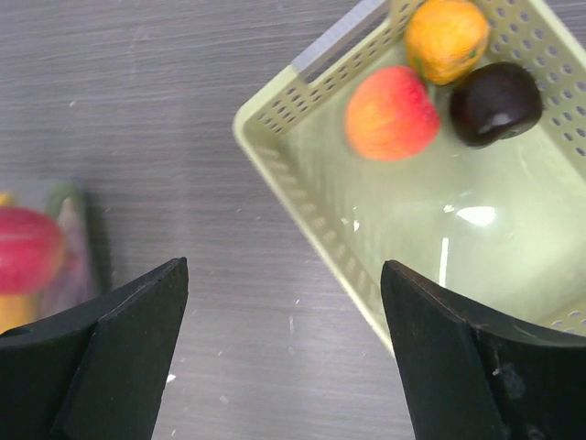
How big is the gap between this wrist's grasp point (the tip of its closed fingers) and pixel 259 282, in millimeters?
220

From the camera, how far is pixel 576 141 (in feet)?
0.888

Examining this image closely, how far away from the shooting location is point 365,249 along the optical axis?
0.337m

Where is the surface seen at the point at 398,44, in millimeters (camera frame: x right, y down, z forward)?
(97, -158, 314)

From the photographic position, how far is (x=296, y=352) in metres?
0.361

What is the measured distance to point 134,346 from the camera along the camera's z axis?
0.321 ft

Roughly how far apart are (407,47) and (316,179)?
0.133 m

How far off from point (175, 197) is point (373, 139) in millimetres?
213

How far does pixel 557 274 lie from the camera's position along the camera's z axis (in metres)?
0.303

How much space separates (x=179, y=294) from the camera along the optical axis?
0.138 metres

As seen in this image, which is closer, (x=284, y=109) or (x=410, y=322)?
(x=410, y=322)

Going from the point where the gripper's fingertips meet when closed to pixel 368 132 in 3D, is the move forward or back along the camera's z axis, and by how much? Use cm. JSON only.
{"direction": "forward", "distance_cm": 12.3}

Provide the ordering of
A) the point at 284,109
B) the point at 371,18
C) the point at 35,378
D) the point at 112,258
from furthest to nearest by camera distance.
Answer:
the point at 112,258
the point at 284,109
the point at 371,18
the point at 35,378

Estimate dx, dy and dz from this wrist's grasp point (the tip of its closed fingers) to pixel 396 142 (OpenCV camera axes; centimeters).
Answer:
(8.3, -7.9, 12.1)

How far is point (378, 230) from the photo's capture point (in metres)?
0.333

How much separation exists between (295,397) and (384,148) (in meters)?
0.259

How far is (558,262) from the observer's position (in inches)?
11.91

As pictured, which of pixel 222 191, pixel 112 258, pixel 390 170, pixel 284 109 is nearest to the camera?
pixel 284 109

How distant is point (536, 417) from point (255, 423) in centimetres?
37.0

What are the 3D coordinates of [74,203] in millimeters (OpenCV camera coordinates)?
(-232, -22, 388)

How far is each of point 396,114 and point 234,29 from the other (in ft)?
0.633

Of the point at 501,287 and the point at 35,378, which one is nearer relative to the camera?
the point at 35,378

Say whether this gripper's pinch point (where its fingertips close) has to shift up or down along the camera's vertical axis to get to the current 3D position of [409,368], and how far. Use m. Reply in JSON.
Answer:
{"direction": "down", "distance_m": 0.029}

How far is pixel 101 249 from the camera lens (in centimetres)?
40.1

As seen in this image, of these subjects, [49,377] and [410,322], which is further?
[410,322]

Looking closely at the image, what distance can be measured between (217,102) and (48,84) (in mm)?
206

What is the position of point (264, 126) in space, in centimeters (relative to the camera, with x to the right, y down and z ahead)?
(-2.0, -8.0, 29.5)
